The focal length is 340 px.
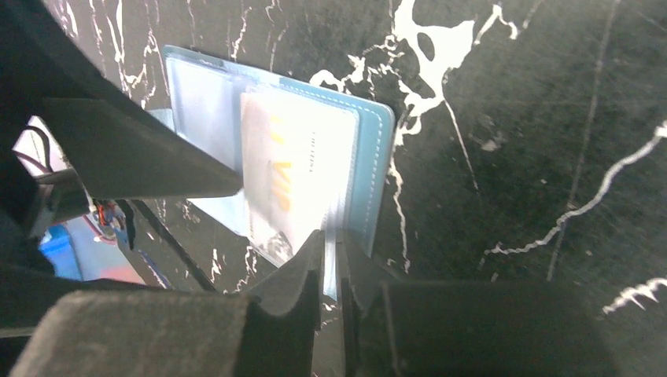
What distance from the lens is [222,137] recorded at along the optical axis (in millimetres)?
187

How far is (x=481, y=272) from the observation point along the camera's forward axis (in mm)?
122

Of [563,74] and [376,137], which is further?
[376,137]

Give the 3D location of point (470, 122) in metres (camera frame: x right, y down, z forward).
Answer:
(0.043, -0.022, 0.107)

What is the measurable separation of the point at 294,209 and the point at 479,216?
0.268ft

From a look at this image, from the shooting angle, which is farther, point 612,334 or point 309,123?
point 309,123

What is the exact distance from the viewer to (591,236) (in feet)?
0.32

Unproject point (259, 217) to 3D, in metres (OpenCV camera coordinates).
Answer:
(-0.040, 0.014, 0.184)

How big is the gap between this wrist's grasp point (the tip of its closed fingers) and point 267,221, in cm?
4.6

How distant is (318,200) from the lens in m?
0.15

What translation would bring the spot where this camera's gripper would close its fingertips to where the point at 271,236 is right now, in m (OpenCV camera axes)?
(-0.031, 0.005, 0.033)

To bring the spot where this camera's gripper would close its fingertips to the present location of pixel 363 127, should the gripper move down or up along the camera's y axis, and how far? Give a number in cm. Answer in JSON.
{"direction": "up", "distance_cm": 4.4}

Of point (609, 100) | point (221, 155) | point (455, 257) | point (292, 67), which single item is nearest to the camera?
point (609, 100)

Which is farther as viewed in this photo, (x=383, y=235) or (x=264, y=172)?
(x=264, y=172)

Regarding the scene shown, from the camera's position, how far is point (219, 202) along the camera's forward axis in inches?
8.63

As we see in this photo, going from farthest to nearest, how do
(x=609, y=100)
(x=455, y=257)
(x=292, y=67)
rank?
(x=292, y=67), (x=455, y=257), (x=609, y=100)

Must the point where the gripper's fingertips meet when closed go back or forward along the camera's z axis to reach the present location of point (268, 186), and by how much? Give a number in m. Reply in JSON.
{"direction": "forward", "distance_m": 0.020}

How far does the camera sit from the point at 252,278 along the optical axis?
24.0 centimetres

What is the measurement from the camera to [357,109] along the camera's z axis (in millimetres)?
130

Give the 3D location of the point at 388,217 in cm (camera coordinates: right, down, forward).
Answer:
(2.2, 1.0, 14.2)

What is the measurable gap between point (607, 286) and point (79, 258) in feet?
3.09

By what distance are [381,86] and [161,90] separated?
0.591ft

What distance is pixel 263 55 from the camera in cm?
15.8

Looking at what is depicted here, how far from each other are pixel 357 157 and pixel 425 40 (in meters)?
0.05

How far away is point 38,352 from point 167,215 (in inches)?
11.95

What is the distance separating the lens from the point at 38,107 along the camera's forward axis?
0.439ft

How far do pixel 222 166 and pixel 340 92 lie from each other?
0.08 meters
